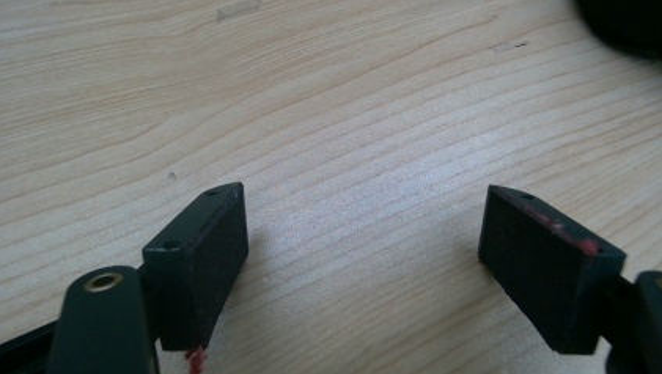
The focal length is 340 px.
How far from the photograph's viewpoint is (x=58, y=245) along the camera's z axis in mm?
106

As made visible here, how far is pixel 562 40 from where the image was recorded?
0.504 ft

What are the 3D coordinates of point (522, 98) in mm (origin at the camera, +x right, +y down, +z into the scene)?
(77, -36, 137)

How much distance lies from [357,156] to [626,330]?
85mm

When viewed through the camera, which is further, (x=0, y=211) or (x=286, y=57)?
(x=286, y=57)

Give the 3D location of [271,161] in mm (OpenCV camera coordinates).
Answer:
(-21, -9, 122)

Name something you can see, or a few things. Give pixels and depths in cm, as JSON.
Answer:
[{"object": "cap", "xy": [628, 25], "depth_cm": 14.8}]

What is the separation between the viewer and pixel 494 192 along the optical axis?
8.6cm

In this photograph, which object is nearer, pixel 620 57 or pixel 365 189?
pixel 365 189

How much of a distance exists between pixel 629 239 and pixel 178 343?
0.435ft

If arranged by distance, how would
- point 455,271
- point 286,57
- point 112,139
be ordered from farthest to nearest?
point 286,57, point 112,139, point 455,271

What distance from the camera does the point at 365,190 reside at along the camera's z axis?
116mm

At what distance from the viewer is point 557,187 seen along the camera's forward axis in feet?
0.384

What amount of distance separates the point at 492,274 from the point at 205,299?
0.079 meters

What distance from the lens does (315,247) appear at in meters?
0.107

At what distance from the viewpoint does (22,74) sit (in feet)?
0.463

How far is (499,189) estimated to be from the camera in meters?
0.087

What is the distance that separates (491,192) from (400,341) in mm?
47
